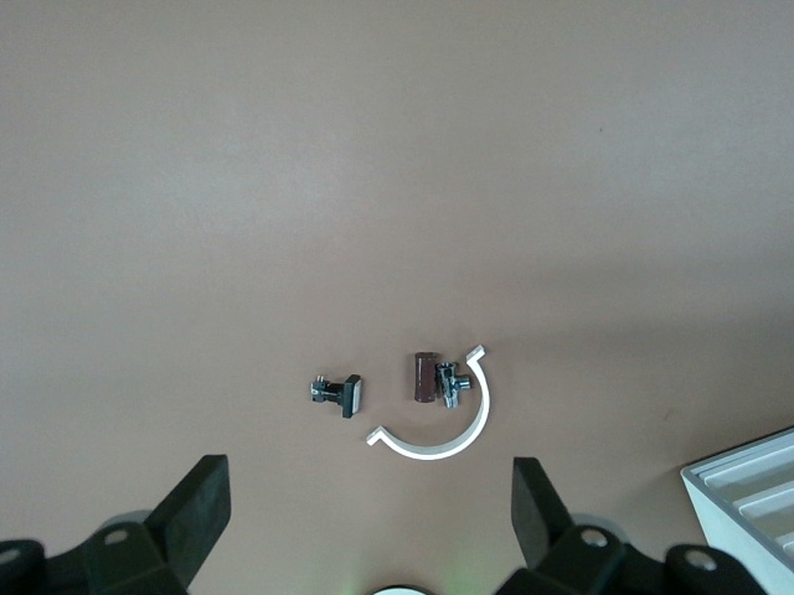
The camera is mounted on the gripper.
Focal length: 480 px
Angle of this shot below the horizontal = 80°
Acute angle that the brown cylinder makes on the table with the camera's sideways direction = 90°
